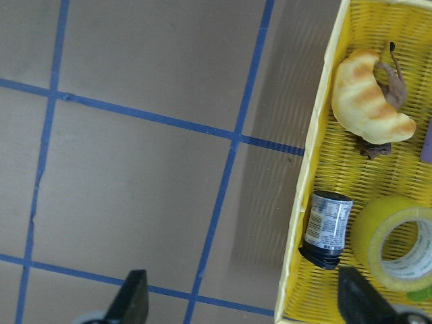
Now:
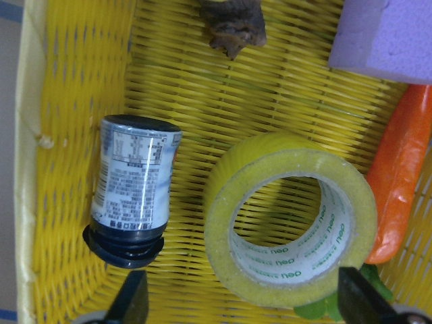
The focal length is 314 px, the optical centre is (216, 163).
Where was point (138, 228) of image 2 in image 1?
[336, 248]
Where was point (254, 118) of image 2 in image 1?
[379, 188]
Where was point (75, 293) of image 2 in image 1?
[291, 286]
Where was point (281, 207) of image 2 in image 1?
[394, 237]
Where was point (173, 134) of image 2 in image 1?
[351, 202]
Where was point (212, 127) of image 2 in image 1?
[357, 194]
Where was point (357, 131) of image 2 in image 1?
out of view
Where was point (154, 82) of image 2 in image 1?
[328, 172]
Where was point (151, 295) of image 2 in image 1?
[322, 290]
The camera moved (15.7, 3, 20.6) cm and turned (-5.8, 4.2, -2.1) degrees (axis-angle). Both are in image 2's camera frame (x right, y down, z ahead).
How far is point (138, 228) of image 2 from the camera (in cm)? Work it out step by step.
Match in image 1: (336, 248)
Lens distortion: small
With the camera's turn undone = (336, 248) rotated by (5.8, -4.2, 2.1) degrees = (306, 217)
Parallax in x = 306 - 138 = 168 px
Pixels from centre = 306 - 216 = 90 px
Depth = (focal length × move right - pixels from centre × move ahead) / parallax = (314 × 15.7 - 90 × 20.6) / 168 = (4929.8 - 1854) / 168 = 3075.8 / 168 = 18.3 cm
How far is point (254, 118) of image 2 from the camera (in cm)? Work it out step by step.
Match in image 1: (379, 188)
Lens distortion: small
With the camera's turn undone = (379, 188) rotated by (5.8, -4.2, 2.1) degrees = (350, 161)
Parallax in x = 350 - 254 = 96 px
Pixels from centre = 350 - 216 = 134 px
Depth = (focal length × move right - pixels from centre × move ahead) / parallax = (314 × 15.7 - 134 × 20.6) / 96 = (4929.8 - 2760.4) / 96 = 2169.4 / 96 = 22.6 cm
